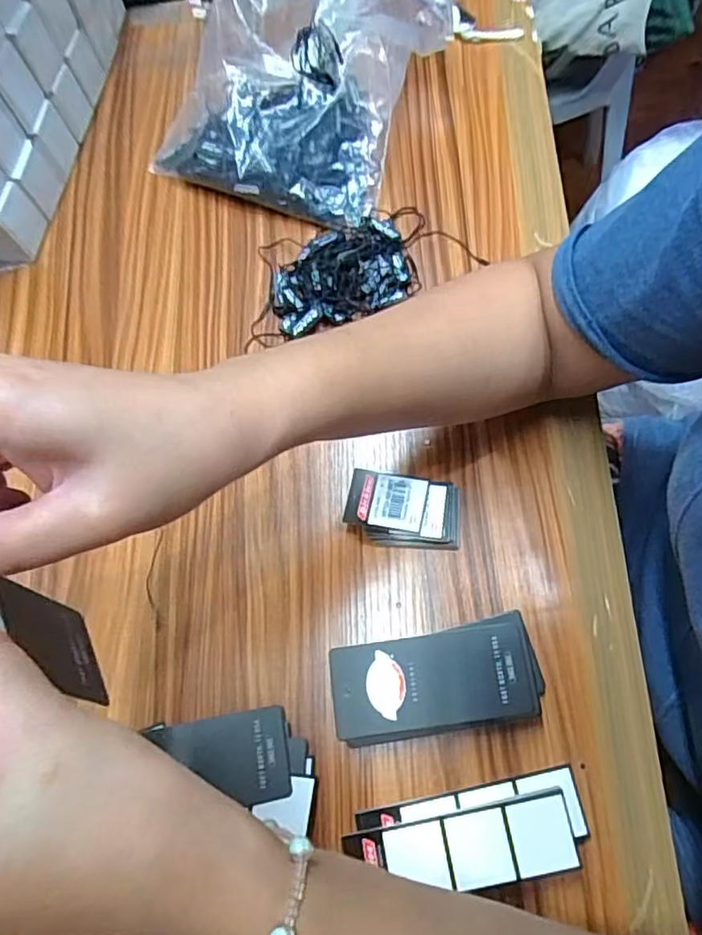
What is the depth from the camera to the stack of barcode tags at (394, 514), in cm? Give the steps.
Edge pixels: (345, 503), (460, 518)
Real span across the view: about 7.4 cm
Span in pixels = sqrt((460 - 345)^2 + (518 - 503)^2) = 116 px
Focal length: about 590 px
Distance from the camera = focal length * real span / span in pixels = 590 * 7.4 / 116 = 37.6 cm
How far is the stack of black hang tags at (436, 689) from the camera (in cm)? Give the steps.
Edge pixels: (333, 705), (538, 663)
Real span across the view: about 12.1 cm
Span in pixels = sqrt((538 - 333)^2 + (705 - 663)^2) = 209 px
Distance from the camera = focal length * real span / span in pixels = 590 * 12.1 / 209 = 34.2 cm
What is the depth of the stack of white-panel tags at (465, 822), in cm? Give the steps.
Edge pixels: (344, 852), (579, 797)
Real span across the view: about 12.8 cm
Span in pixels = sqrt((579 - 344)^2 + (852 - 797)^2) = 241 px
Distance from the camera = focal length * real span / span in pixels = 590 * 12.8 / 241 = 31.3 cm
